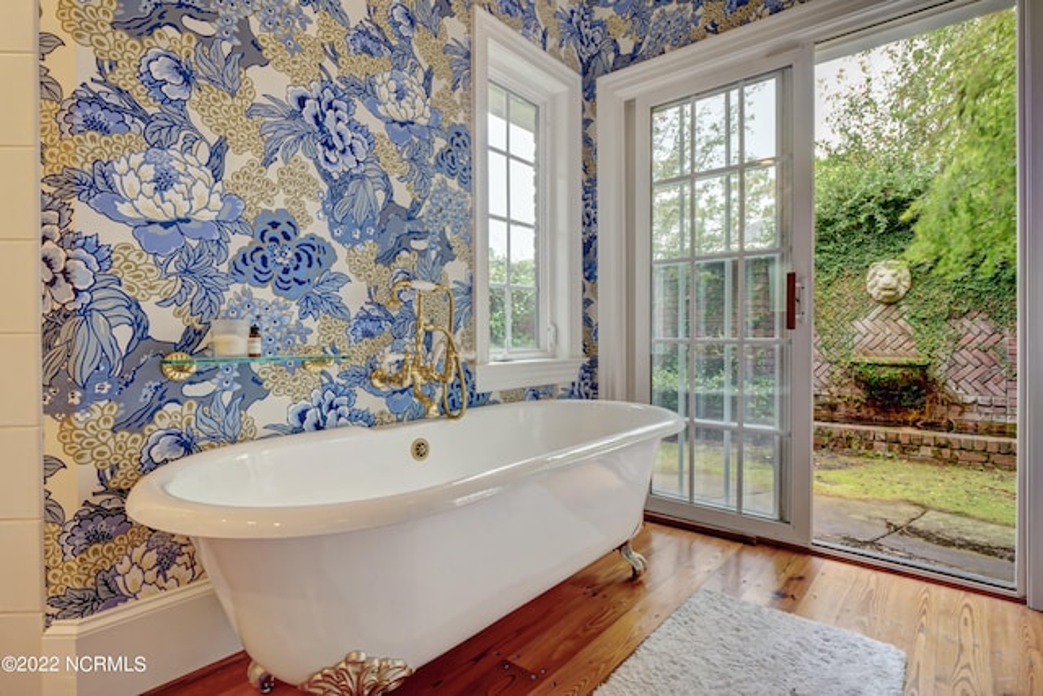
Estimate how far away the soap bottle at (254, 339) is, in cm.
144.0
